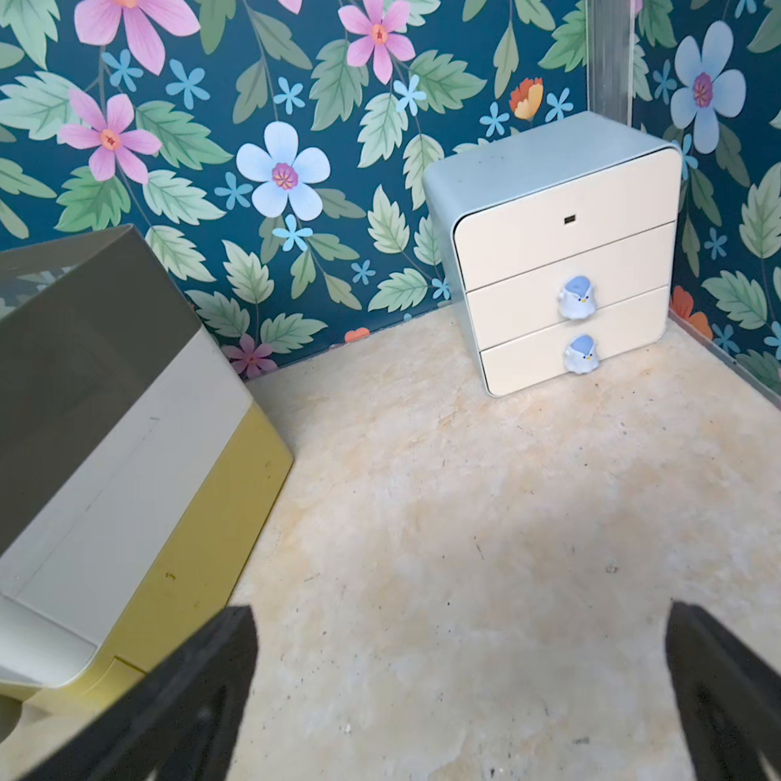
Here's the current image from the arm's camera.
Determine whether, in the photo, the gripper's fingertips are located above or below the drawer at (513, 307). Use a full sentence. The gripper's fingertips appear below the drawer at (513, 307) in the photo.
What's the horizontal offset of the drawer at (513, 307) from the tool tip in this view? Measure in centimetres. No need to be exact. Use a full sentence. Lining my fingers up with the drawer at (513, 307) takes a sideways move of 5 cm right.
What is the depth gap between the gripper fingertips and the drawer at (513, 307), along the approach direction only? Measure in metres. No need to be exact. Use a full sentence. Along the tool axis, the drawer at (513, 307) sits beyond the tool tip by 0.28 m.
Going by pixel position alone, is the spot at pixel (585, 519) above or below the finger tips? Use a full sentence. The spot at pixel (585, 519) appears above the finger tips in the photo.
